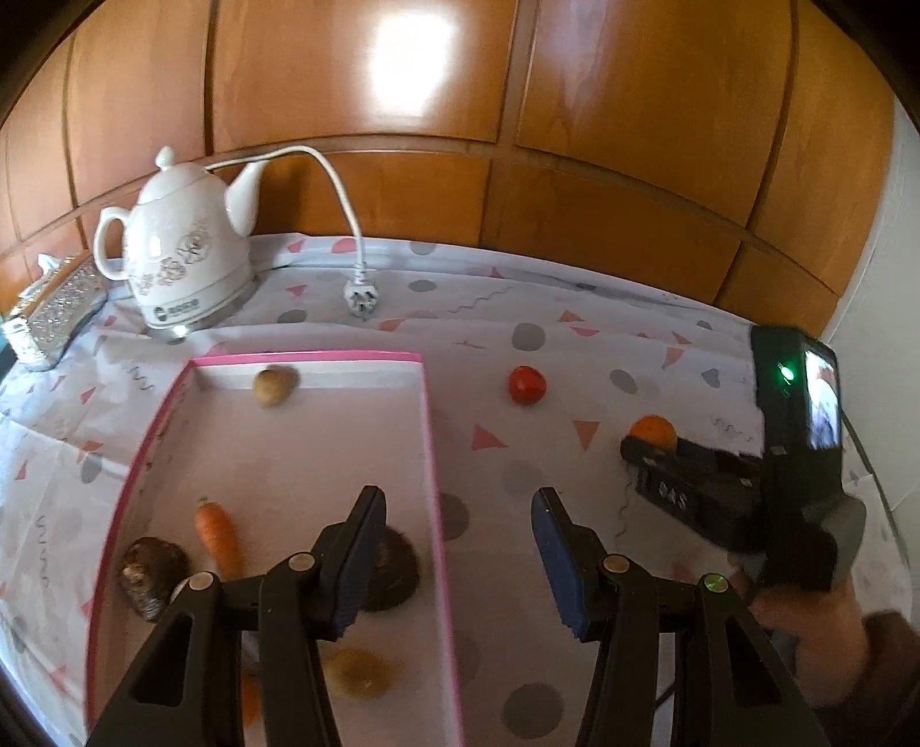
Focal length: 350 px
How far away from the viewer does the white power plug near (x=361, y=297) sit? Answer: 317 mm
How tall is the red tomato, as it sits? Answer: 20 mm
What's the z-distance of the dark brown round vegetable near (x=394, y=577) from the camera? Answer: 139 mm
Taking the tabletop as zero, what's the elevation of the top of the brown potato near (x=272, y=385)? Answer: 23 mm
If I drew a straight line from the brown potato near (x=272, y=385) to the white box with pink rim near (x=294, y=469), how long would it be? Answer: 62 mm
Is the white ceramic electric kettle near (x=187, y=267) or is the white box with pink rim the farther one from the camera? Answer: the white ceramic electric kettle
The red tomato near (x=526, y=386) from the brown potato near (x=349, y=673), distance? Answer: 213 mm
